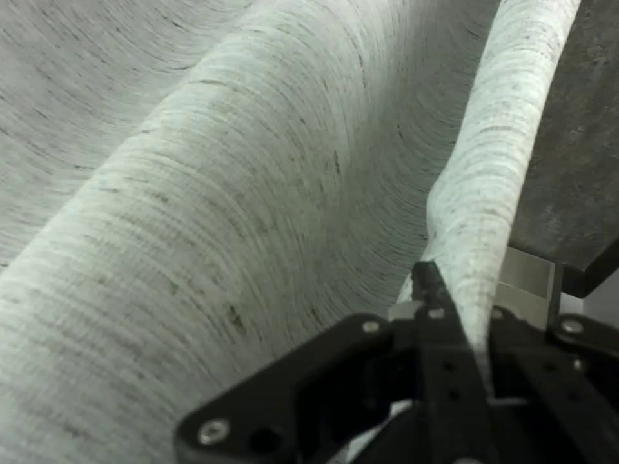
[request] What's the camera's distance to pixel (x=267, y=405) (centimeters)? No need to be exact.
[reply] 9
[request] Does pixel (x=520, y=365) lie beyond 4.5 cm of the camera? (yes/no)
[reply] Yes
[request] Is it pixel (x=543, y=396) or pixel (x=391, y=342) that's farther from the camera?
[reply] pixel (x=391, y=342)
